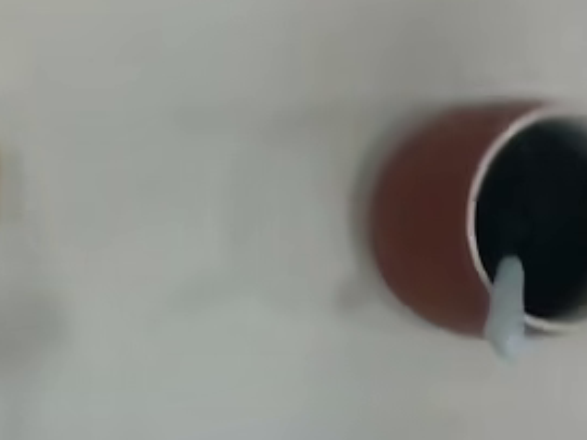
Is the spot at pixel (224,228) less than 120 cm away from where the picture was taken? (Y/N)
Y
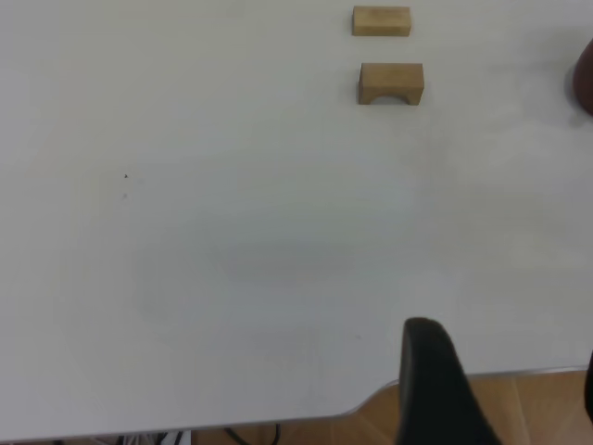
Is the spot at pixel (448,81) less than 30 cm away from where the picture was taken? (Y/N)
N
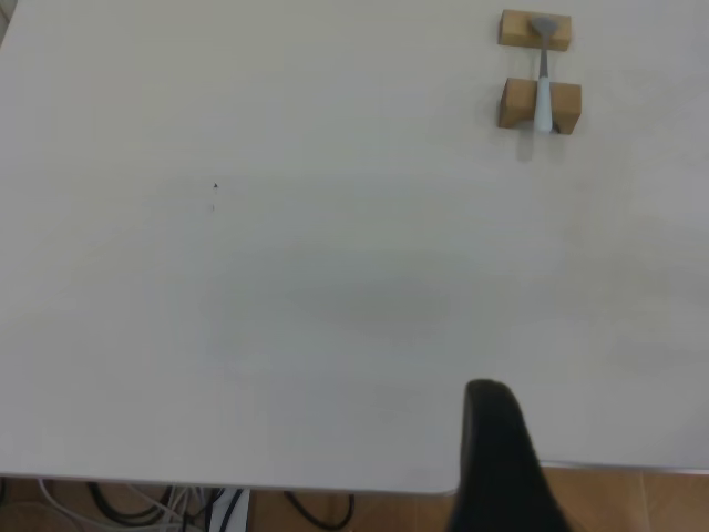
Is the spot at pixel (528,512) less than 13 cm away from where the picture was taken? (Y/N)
Y
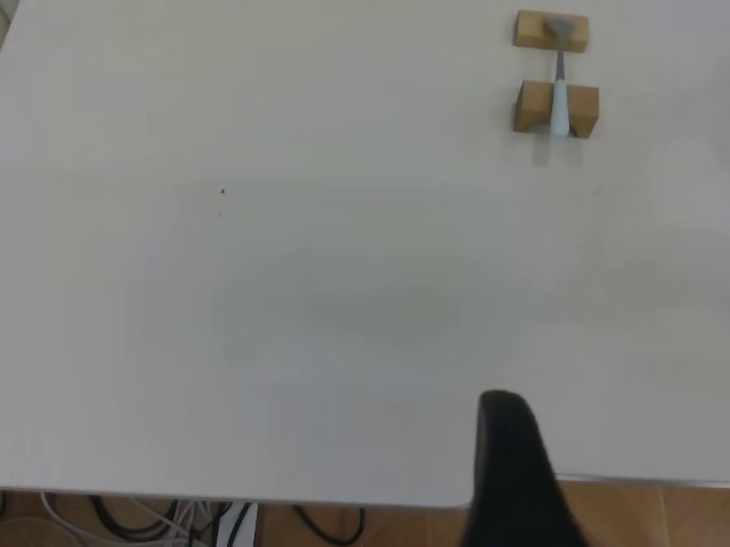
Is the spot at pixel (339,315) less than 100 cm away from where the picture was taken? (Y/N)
Y
